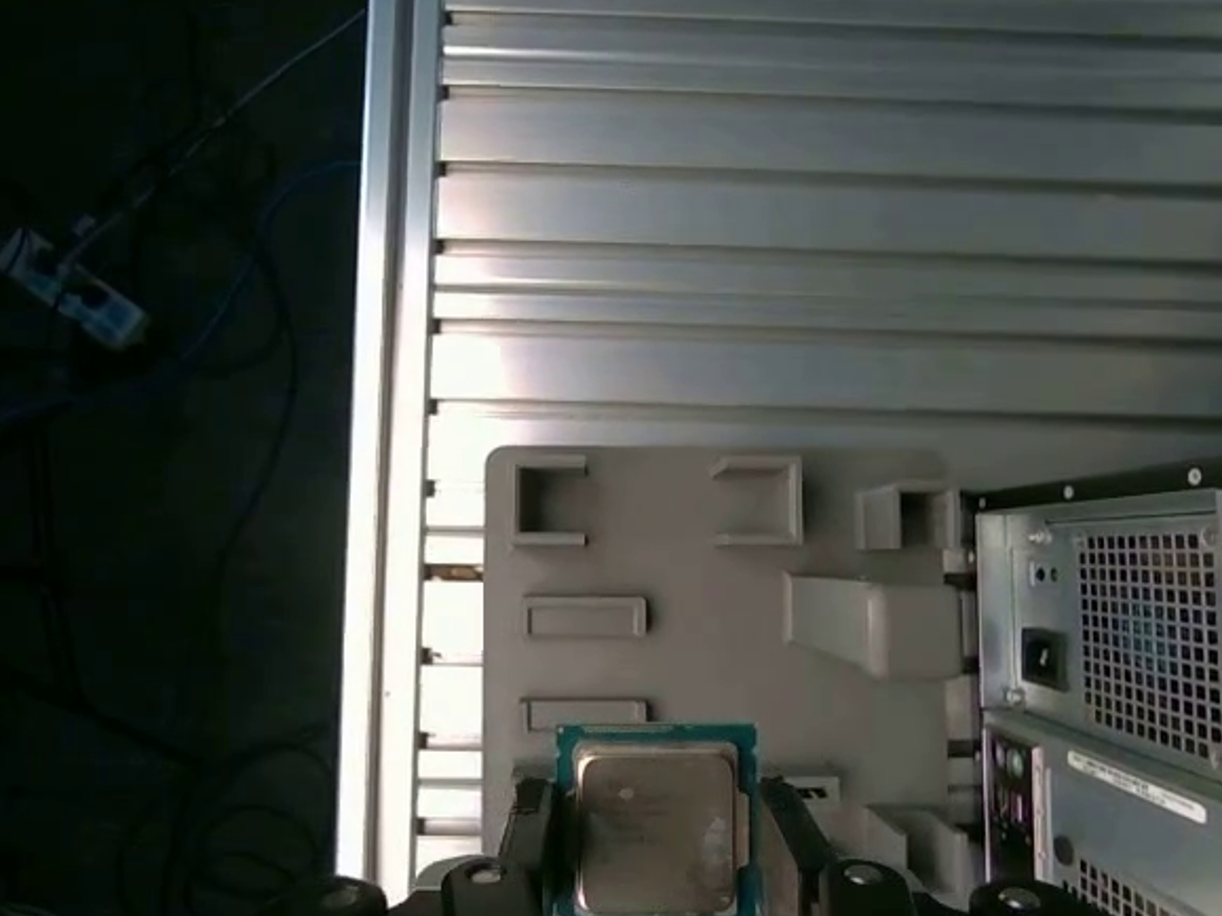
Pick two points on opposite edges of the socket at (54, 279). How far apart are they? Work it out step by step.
True size ≈ 23.9 cm
Opposite edges: (6, 245), (139, 339)
Size in the image = √((139 − 6)² + (339 − 245)²) = 163 px
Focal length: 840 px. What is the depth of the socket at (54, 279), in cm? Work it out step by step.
Distance = focal length × true size / size in the image = 840 × 23.9 / 163 = 123.2 cm
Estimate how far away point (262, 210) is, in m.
1.26
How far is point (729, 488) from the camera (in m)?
0.40
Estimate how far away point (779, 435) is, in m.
0.41
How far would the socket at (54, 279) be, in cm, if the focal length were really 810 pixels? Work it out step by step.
Distance = focal length × true size / size in the image = 810 × 23.9 / 163 = 118.8 cm
